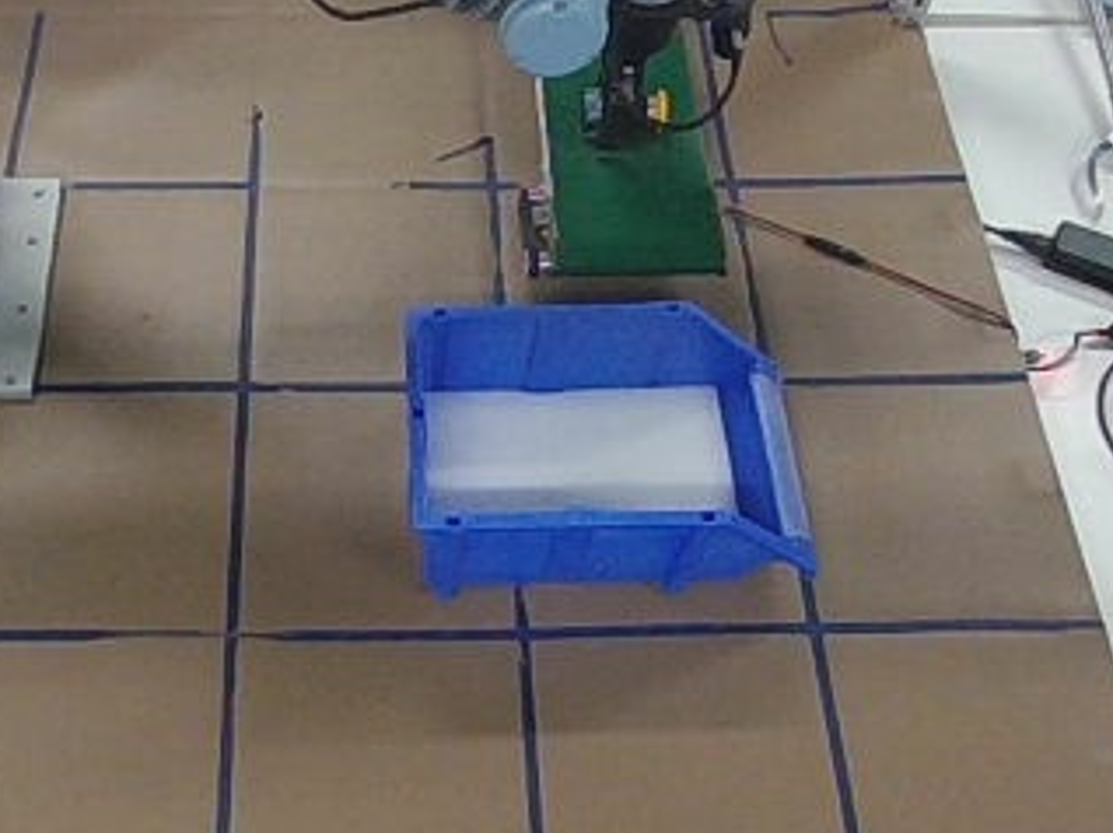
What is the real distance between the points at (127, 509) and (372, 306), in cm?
30.3
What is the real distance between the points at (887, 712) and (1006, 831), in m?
0.117
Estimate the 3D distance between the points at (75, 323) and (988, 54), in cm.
108.1
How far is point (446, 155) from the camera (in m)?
1.316
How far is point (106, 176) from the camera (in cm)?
130.7
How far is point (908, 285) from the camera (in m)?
1.226
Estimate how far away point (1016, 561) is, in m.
1.085
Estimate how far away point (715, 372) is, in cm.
112.3
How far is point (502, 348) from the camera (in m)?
1.085
